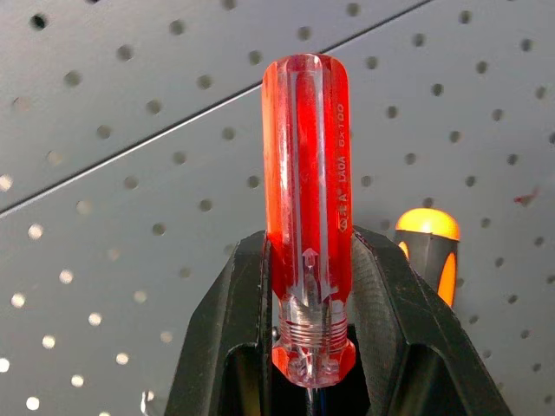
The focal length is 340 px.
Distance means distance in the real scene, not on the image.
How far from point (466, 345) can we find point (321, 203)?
46 millimetres

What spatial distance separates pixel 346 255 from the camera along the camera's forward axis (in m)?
0.094

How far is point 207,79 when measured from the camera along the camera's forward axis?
161mm

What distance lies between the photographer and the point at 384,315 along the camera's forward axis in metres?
0.068

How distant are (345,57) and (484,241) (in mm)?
130

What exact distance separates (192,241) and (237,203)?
0.030 metres

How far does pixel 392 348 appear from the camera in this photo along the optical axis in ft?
0.211

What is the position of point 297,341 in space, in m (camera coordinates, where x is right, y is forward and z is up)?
(0.006, 0.095, -0.037)

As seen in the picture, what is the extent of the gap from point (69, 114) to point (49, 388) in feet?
0.479

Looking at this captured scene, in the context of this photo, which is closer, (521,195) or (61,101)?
(61,101)

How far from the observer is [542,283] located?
0.672ft

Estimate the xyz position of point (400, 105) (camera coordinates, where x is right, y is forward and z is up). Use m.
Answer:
(0.065, 0.176, 0.055)

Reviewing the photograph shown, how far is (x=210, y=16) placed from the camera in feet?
0.509

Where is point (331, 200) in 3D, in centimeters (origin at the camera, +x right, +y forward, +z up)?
(1.5, 9.1, 0.3)

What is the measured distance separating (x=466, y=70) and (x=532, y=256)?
0.116 metres

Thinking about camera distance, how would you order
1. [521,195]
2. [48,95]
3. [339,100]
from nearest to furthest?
1. [339,100]
2. [48,95]
3. [521,195]

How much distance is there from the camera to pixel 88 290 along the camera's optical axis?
175 mm

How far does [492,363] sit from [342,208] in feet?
0.645

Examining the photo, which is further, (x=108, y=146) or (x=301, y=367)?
(x=108, y=146)

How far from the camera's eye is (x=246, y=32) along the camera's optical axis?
0.159m

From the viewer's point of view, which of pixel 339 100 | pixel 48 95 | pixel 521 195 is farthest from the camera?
pixel 521 195

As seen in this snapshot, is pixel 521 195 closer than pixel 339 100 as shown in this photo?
No

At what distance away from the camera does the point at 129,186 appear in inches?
6.55
